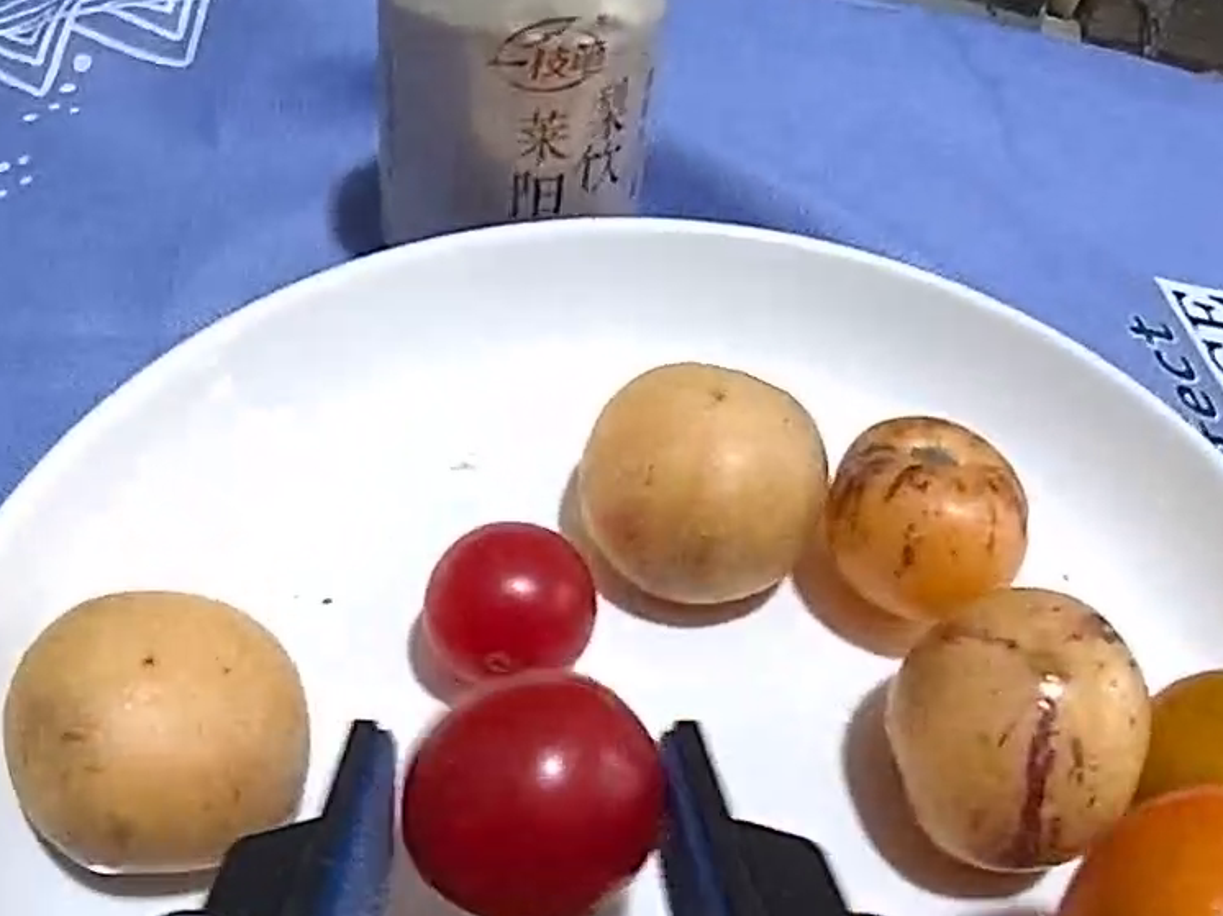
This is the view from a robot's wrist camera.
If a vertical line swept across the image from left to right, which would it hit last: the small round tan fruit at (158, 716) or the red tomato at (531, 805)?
the red tomato
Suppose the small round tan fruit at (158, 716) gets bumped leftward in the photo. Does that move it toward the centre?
no
